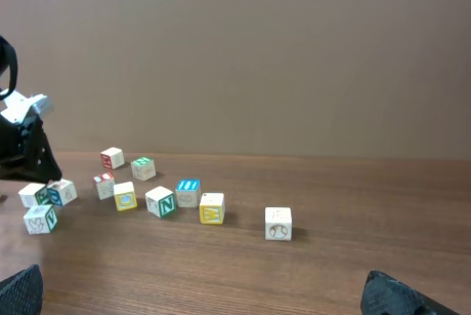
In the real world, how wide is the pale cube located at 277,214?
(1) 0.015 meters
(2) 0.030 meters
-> (2)
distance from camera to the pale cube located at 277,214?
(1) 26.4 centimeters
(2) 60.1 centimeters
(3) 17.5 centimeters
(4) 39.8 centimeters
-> (4)
